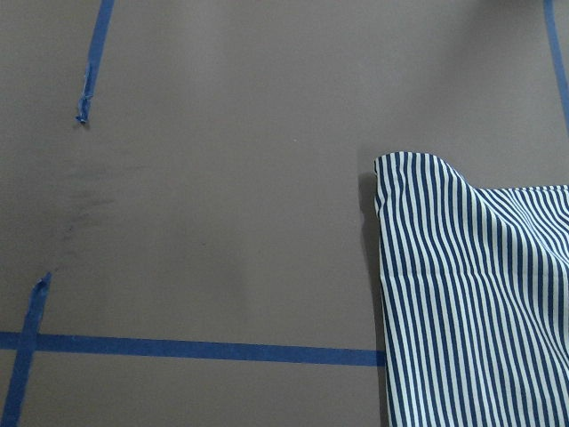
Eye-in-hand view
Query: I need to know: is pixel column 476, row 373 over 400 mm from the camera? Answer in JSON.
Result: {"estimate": false}
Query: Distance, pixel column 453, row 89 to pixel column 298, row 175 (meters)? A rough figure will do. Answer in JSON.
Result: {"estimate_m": 0.16}
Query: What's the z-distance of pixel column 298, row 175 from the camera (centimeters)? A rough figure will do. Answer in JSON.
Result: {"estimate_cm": 31}
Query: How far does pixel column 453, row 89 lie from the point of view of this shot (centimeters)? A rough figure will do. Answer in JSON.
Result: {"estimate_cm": 35}
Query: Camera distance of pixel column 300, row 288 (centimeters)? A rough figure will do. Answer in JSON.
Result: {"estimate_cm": 28}
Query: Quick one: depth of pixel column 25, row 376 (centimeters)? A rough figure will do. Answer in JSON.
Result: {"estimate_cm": 24}
